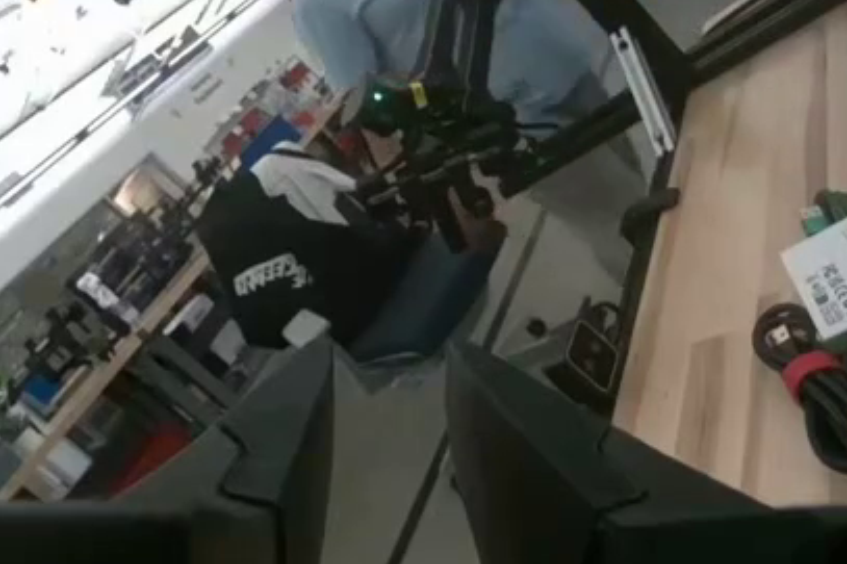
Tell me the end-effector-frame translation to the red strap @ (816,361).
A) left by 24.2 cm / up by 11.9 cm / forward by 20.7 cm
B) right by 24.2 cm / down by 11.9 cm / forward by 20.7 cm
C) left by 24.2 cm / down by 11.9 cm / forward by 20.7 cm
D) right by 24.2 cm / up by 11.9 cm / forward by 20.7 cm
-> B) right by 24.2 cm / down by 11.9 cm / forward by 20.7 cm
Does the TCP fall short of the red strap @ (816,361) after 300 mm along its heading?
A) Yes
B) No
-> B) No
